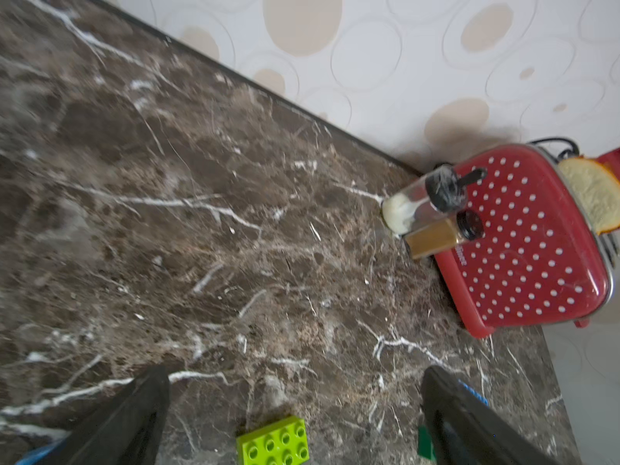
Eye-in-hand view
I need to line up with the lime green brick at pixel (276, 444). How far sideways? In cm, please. 1.4cm left.
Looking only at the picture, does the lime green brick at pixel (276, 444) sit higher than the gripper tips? No.
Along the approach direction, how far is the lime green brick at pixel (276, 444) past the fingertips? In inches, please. Looks like 2.7in.
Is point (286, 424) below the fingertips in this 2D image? Yes.
